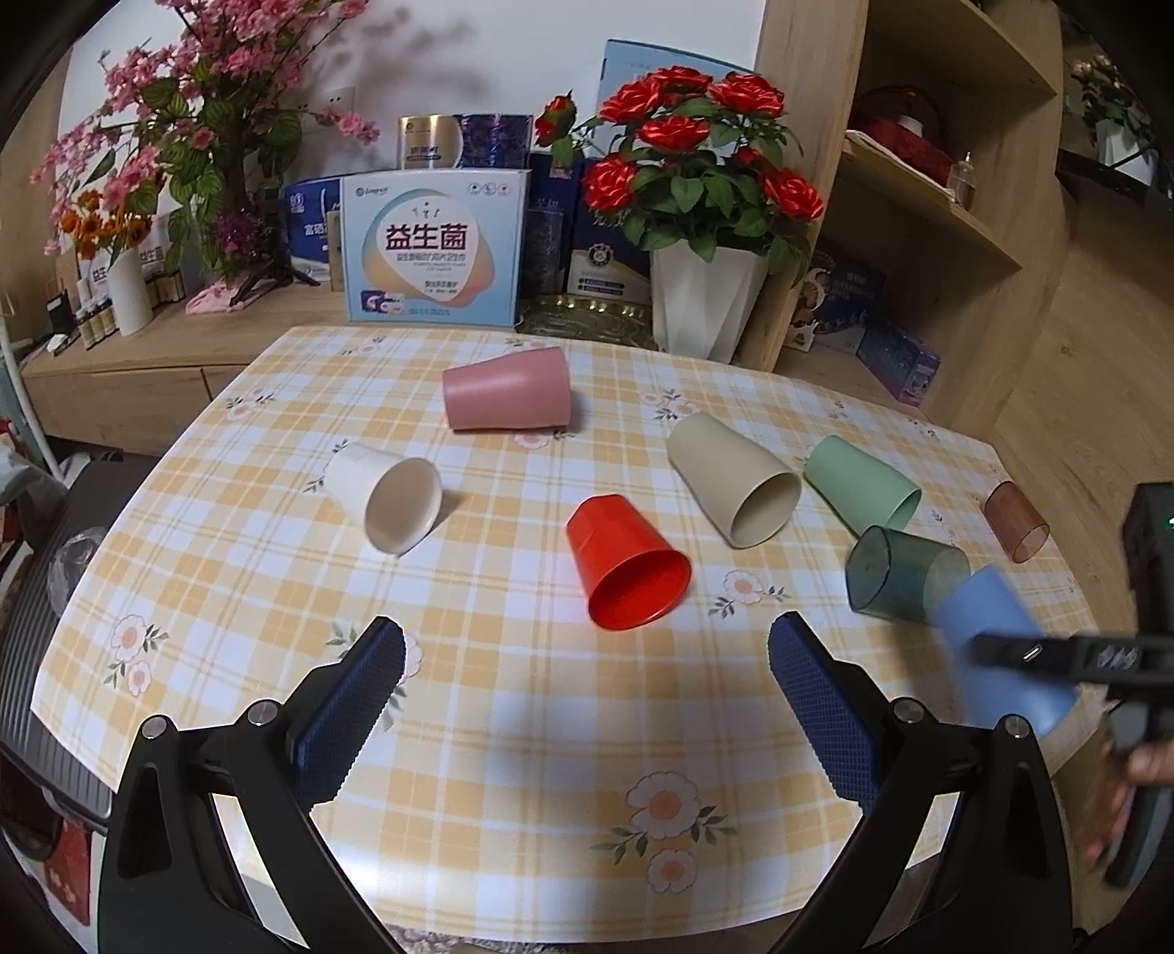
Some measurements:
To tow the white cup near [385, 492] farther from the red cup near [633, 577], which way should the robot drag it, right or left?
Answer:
Left.
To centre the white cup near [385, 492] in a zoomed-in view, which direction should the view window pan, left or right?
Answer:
Left.
